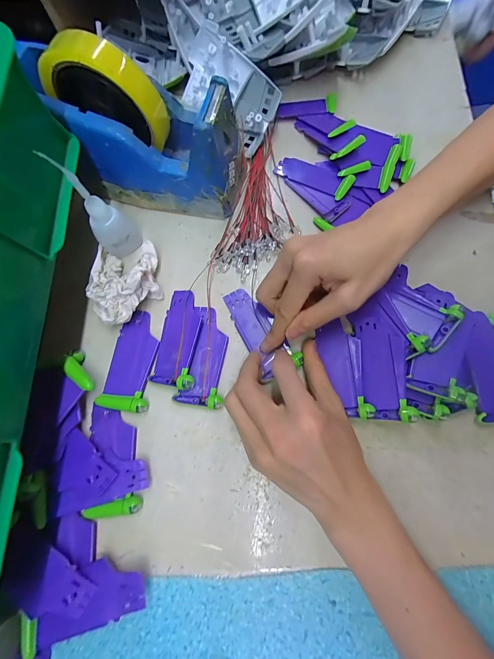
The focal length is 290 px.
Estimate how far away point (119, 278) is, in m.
0.247
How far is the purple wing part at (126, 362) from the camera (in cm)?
25.9
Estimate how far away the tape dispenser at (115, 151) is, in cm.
25.6
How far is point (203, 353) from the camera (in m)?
0.255
